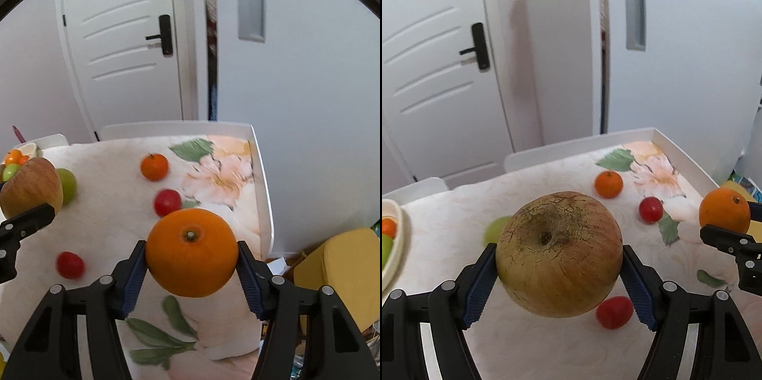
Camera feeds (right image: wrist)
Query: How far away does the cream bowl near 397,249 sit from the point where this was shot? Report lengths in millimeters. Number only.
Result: 185
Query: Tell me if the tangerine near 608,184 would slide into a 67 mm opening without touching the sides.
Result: yes
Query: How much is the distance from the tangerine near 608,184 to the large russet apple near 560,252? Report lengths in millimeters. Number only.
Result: 181
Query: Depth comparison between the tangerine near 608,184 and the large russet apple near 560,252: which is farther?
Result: tangerine
